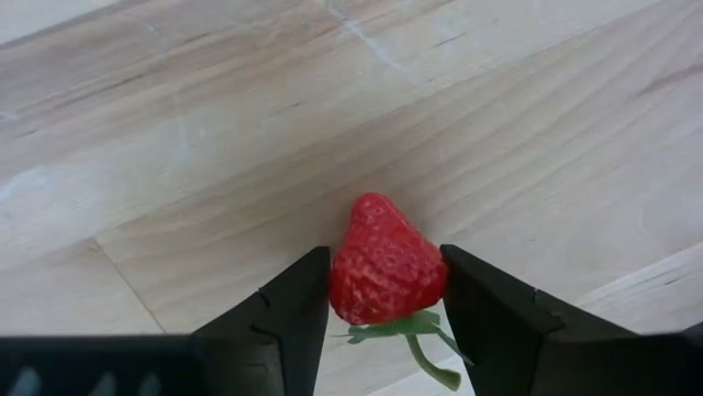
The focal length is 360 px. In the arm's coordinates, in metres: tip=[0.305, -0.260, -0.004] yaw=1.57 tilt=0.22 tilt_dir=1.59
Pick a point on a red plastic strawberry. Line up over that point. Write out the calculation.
Red plastic strawberry: pixel (385, 259)
Spot straight below the gripper: (387, 263)
Gap right in the image ≈ -0.007 m
Gap up in the image ≈ 0.013 m
Image right, in the arm's axes = (cos(yaw), sin(yaw)) = (cos(1.57), sin(1.57)) = (0.001, 1.000)
Image up, in the arm's axes = (-sin(yaw), cos(yaw)) = (-1.000, 0.001)
Move = gap right × image right + gap up × image up = -0.007 × (0.001, 1.000) + 0.013 × (-1.000, 0.001) = (-0.013, -0.007) m
New position = tip + move = (0.305, -0.260) + (-0.013, -0.007) = (0.292, -0.267) m
Distance to move = √((-0.013)² + (-0.007)²) = 0.015 m
Lined up already (within 0.02 m)? 0.015 < 0.02, so yes
